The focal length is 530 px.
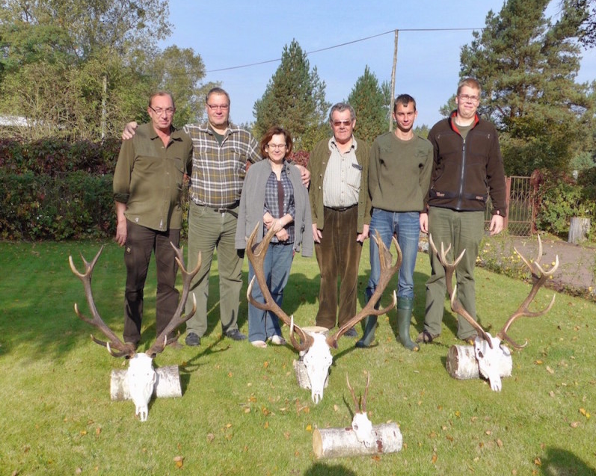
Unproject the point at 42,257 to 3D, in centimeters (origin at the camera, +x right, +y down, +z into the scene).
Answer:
(-529, 40, 1084)

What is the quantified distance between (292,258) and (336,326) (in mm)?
1329

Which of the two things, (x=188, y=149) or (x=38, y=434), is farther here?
(x=188, y=149)

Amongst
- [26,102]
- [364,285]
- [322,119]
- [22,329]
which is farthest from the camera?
[322,119]

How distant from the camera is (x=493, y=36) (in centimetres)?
3023

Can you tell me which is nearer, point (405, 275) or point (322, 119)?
point (405, 275)

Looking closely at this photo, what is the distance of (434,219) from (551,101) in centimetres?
2620

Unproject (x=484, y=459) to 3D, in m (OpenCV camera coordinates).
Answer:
(1.37, 1.63, 3.91)

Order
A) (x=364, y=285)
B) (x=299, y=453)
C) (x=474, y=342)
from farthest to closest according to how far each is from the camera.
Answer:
(x=364, y=285), (x=474, y=342), (x=299, y=453)

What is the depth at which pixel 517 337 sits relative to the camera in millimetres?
6524

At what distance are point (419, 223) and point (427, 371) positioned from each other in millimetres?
1543

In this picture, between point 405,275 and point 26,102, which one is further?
point 26,102

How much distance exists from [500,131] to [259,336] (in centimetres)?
2663

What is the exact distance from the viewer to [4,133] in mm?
23675

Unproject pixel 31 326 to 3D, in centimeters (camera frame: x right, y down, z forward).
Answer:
(-327, 108, 640)

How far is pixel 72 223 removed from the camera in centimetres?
1297

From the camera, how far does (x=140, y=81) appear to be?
36.1 meters

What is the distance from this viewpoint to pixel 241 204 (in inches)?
214

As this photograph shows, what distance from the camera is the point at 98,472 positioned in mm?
3548

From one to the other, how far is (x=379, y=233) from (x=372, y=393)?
1649mm

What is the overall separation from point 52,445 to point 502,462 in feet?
10.8

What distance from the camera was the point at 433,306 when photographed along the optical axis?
608cm

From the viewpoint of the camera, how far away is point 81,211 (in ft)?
42.8
